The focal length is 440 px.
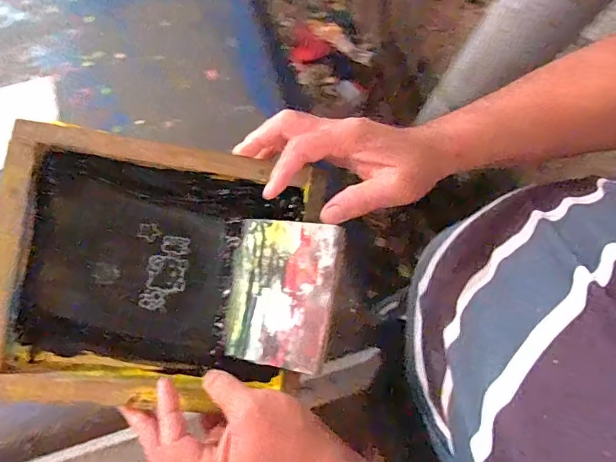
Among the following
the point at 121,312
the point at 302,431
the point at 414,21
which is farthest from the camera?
the point at 414,21

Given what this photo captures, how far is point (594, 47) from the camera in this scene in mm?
400

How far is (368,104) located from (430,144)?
126.3 centimetres

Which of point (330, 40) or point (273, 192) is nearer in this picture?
point (273, 192)

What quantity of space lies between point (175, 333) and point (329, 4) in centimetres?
149.4

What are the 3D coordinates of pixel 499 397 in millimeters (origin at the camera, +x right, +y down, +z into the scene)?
(119, 106, 295)

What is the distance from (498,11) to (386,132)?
355mm

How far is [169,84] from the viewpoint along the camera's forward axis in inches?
21.86

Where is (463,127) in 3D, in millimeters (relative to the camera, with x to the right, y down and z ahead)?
(129, -88, 386)

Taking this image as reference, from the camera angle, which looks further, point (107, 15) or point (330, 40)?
point (330, 40)

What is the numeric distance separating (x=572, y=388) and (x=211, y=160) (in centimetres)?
30.0

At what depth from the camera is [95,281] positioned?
38.0cm

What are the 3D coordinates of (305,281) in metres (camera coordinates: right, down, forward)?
(-0.004, 0.043, 0.378)

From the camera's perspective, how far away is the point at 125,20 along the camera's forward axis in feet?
1.861

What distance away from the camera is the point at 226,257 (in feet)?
1.349

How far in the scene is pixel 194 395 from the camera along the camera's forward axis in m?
0.377

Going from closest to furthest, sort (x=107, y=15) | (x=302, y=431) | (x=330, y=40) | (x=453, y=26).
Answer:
(x=302, y=431)
(x=107, y=15)
(x=453, y=26)
(x=330, y=40)

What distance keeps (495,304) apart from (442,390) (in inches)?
3.45

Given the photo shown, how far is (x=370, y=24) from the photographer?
152.1 centimetres

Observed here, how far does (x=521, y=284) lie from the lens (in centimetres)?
34.9

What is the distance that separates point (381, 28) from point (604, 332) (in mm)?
1407

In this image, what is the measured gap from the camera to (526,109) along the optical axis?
392mm
